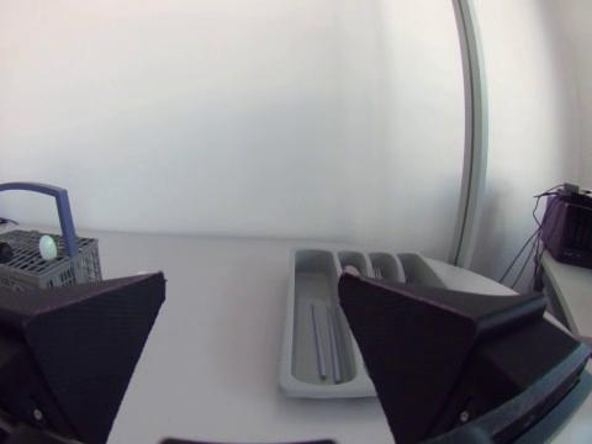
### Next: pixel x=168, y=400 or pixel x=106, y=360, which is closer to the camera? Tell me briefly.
Of pixel x=168, y=400 and pixel x=106, y=360, the camera is closer to pixel x=106, y=360.

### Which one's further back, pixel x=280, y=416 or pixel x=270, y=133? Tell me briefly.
Depth comparison of pixel x=280, y=416 and pixel x=270, y=133: the farther is pixel x=270, y=133.

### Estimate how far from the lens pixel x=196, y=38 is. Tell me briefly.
The camera sees pixel x=196, y=38 at a depth of 65 cm.

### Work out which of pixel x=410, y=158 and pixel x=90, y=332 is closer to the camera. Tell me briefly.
Measured from the camera, the closer of pixel x=410, y=158 and pixel x=90, y=332 is pixel x=90, y=332.

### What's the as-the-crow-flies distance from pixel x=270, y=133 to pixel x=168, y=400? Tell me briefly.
In the real scene, pixel x=270, y=133 and pixel x=168, y=400 are separated by 68 cm, point to point.

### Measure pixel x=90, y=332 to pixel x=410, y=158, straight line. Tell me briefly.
Pixel x=90, y=332 and pixel x=410, y=158 sit about 90 cm from each other.

